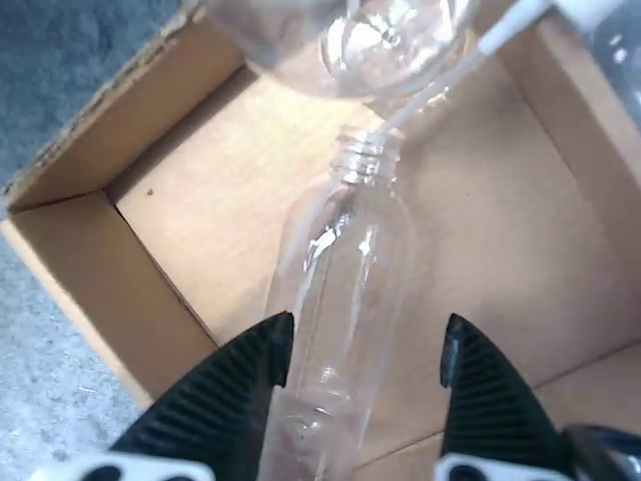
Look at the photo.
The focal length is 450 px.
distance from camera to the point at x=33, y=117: 169 millimeters
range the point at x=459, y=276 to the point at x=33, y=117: 166 millimeters
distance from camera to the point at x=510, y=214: 142 millimeters
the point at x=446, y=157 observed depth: 141 millimeters
